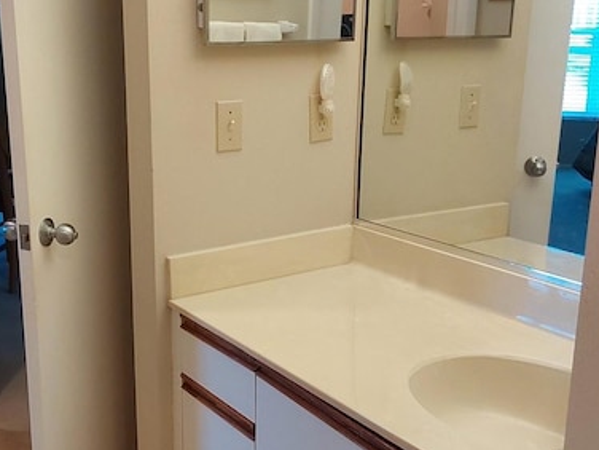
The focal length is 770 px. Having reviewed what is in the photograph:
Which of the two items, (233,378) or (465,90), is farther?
(465,90)

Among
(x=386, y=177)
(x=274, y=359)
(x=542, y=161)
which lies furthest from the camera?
(x=386, y=177)

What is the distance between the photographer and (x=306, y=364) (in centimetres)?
132

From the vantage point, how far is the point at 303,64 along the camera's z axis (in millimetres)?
1782

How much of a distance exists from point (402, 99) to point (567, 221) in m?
0.54

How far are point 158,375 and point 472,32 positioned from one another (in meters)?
1.05

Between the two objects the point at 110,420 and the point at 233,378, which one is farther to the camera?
the point at 110,420

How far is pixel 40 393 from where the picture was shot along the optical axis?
1.61 meters

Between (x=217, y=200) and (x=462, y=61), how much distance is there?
2.11ft

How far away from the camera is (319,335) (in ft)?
4.80

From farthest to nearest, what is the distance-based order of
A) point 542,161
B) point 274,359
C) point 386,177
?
point 386,177, point 542,161, point 274,359

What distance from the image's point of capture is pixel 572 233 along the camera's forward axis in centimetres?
153

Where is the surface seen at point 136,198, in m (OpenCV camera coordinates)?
(-0.35, -0.06, 1.65)

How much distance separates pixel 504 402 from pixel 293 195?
2.25ft

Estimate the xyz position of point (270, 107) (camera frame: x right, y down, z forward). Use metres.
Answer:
(-0.07, -0.26, 1.74)

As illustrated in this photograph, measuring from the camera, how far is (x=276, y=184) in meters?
1.79

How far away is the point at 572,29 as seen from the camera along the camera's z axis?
150 cm

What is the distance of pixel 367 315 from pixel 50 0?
907 mm

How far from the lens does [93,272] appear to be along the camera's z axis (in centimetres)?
179

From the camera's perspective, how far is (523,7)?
1.66m

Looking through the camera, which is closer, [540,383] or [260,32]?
[540,383]

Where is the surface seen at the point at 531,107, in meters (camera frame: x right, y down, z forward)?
(0.48, -0.24, 1.67)

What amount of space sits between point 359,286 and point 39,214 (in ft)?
2.37
